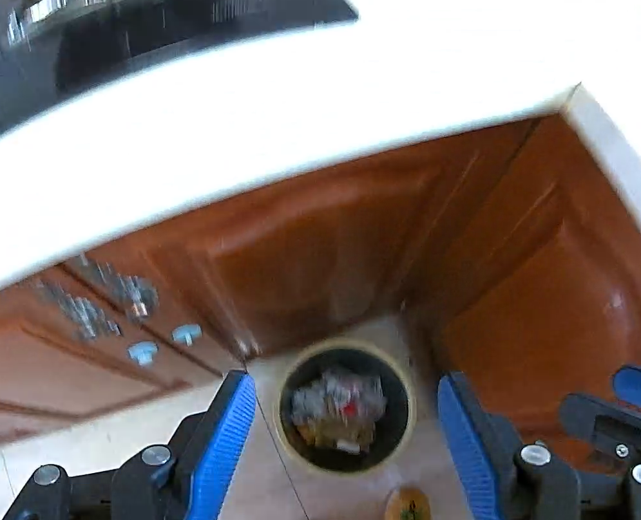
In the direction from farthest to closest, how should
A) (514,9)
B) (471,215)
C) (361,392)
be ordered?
(361,392), (471,215), (514,9)

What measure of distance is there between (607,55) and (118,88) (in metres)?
0.453

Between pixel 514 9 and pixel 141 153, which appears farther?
pixel 514 9

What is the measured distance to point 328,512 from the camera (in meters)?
0.757

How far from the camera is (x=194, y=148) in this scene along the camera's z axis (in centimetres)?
20.9

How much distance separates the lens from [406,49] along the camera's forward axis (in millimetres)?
254

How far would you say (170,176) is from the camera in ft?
0.660

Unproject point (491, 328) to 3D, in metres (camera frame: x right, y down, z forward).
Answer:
(0.229, 0.091, 0.493)

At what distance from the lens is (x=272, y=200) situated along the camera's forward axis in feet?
0.872

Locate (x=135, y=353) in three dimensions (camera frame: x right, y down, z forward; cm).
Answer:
(-23.7, 11.7, 46.0)

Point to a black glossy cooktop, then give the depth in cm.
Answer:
(92, 51), 23.5 cm

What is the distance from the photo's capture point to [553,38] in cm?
29.2

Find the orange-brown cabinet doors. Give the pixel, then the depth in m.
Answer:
(346, 240), 0.392 m

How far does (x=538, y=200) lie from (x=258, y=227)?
25.4 cm

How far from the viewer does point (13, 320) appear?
247 mm

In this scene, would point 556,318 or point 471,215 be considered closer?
point 556,318

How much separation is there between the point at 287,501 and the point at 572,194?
32.21 inches

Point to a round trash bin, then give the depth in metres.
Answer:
[347,408], 0.780 metres

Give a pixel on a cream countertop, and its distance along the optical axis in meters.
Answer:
(423,60), 0.251 meters

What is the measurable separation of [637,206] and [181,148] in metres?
0.307

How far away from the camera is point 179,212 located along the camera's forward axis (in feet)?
0.697
